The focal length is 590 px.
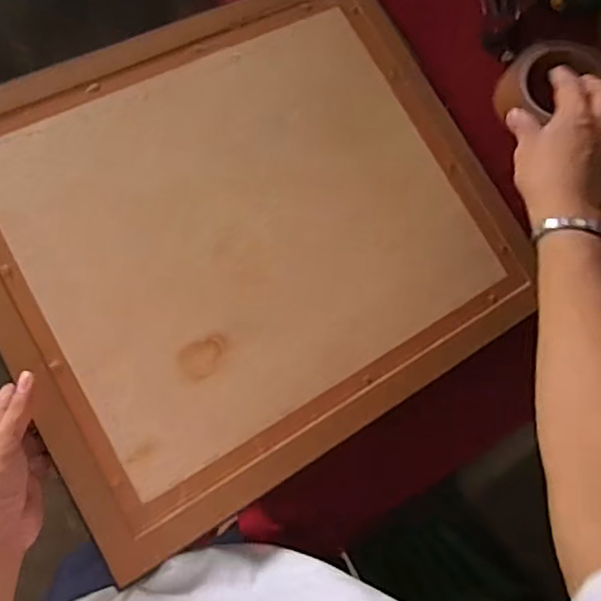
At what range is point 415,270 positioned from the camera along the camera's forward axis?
645 millimetres

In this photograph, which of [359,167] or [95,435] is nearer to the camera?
[95,435]

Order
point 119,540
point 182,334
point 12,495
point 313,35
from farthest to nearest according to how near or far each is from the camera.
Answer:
point 313,35 > point 182,334 > point 119,540 > point 12,495

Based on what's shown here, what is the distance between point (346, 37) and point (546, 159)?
0.263 metres

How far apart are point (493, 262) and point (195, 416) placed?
36.6 cm

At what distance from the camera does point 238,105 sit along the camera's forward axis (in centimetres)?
60.1

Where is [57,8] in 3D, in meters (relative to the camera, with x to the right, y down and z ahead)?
(-0.665, -0.799, 1.465)

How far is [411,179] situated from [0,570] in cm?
53.1

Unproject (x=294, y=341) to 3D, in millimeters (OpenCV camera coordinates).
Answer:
(-11, 38, 596)

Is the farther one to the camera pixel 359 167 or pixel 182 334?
pixel 359 167

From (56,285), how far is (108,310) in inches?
2.11

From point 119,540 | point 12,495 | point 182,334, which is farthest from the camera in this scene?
point 182,334

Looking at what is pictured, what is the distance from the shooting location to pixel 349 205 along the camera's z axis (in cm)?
63.7

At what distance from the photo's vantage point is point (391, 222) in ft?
2.121

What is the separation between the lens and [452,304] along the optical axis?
64.8cm

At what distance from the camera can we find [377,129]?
648 mm

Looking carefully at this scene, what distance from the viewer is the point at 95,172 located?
549 millimetres

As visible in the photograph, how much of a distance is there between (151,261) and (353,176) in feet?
0.781

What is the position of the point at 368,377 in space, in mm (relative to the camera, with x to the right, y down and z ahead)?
(62, 73, 605)

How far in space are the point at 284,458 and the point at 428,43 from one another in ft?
1.723

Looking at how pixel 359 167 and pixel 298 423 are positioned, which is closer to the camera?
pixel 298 423

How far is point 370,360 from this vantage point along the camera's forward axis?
60.9cm

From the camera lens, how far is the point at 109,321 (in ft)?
1.746
